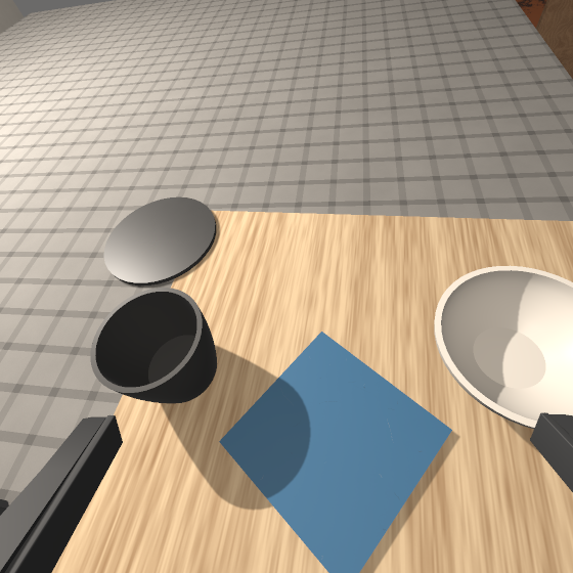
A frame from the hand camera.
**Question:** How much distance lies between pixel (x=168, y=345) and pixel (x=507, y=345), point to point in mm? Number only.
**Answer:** 220

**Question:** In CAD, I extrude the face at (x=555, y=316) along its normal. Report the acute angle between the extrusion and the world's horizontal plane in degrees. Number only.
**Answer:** 47

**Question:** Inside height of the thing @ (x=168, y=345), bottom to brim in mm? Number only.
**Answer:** 47

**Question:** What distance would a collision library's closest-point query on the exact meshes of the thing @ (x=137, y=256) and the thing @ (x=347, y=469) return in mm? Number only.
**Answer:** 122

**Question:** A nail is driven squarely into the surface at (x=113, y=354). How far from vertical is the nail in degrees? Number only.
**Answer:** 84

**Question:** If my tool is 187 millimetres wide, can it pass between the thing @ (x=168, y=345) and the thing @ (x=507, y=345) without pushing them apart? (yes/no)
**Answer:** No

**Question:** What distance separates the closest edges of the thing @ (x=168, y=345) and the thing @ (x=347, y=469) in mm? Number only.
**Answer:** 30

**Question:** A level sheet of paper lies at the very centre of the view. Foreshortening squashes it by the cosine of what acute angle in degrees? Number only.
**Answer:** 35

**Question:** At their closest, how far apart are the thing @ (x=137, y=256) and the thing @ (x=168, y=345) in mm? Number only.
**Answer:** 55

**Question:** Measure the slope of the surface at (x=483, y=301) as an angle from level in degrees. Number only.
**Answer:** 42

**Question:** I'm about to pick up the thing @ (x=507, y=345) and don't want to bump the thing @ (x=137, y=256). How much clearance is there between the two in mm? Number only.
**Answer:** 185

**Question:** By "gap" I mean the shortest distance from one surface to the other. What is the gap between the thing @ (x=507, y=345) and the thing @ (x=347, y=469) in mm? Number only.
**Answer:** 22

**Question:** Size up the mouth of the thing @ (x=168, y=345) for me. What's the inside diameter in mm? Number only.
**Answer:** 58

